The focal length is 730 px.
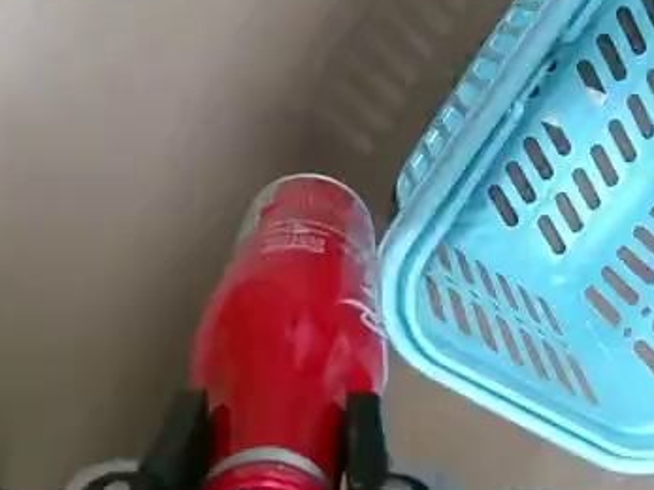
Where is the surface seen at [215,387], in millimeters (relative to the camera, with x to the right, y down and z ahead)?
(-24, 31, 161)

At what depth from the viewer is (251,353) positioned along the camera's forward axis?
0.546 ft

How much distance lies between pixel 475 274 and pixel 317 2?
21.9 centimetres

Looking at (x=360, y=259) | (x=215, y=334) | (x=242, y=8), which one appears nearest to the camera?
(x=215, y=334)

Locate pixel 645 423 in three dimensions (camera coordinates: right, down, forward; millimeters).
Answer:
(183, 102, 428)

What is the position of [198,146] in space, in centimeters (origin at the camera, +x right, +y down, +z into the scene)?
(-9.3, -7.2, 52.4)

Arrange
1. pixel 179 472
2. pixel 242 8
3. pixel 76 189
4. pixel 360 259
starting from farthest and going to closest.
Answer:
pixel 76 189, pixel 242 8, pixel 360 259, pixel 179 472

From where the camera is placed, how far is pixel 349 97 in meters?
0.516

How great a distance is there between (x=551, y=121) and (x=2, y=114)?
39.1 centimetres

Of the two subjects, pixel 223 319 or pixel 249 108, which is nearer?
pixel 223 319

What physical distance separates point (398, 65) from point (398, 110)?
32 mm

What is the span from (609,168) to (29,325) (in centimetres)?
45.7

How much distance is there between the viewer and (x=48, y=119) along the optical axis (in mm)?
511

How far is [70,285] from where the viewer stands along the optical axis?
560mm

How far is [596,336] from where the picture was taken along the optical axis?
1.719 feet

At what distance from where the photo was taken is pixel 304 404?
15.4 cm

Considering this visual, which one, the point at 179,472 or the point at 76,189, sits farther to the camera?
the point at 76,189

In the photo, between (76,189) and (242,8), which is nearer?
(242,8)

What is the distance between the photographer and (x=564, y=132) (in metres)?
0.527

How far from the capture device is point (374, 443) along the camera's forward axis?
12.8 centimetres

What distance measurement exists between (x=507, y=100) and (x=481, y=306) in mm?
180

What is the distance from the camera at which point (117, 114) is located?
0.512 meters

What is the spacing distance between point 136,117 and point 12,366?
231 mm
